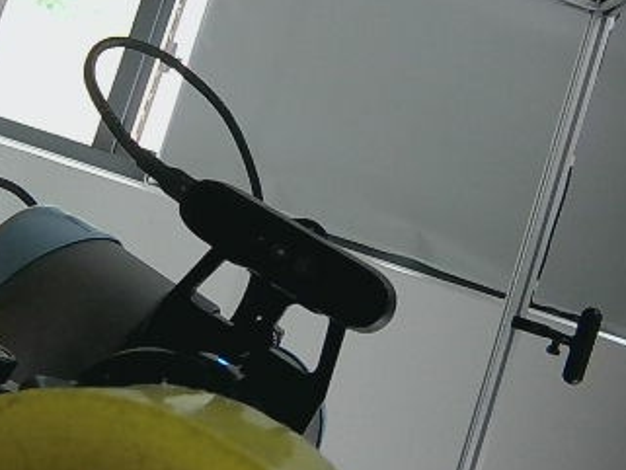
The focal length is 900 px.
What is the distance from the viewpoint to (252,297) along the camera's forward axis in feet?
1.238

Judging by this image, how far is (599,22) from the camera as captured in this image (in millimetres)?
1491

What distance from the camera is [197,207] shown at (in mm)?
352

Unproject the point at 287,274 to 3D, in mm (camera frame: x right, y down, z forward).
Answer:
(-10, 15, 343)

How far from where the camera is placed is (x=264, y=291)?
0.373m

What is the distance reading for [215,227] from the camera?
351 mm

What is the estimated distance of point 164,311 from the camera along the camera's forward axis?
370 millimetres

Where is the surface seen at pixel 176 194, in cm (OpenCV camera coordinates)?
(-5.6, -1.7, 36.8)

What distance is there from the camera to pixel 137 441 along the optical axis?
0.108m

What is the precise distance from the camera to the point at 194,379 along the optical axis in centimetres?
33.5

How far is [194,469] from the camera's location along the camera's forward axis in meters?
0.106

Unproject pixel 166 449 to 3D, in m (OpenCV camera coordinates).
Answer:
(-0.017, 0.025, 0.107)
